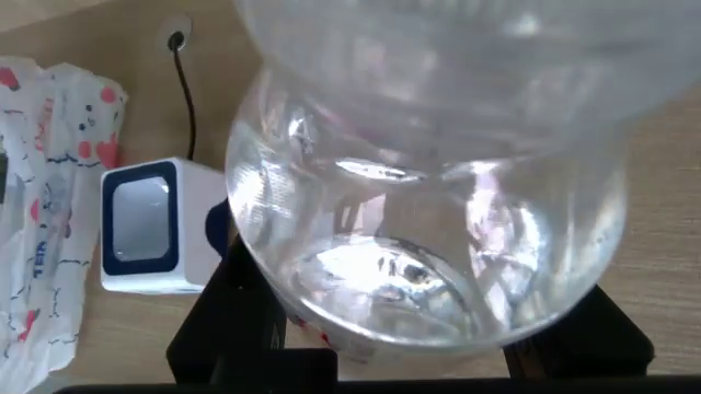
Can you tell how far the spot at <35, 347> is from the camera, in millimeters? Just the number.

340

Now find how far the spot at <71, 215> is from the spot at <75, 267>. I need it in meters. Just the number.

0.054

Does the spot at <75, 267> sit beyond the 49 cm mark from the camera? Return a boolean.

False

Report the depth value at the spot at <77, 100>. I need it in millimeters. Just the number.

377

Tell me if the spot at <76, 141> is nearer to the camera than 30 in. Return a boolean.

True

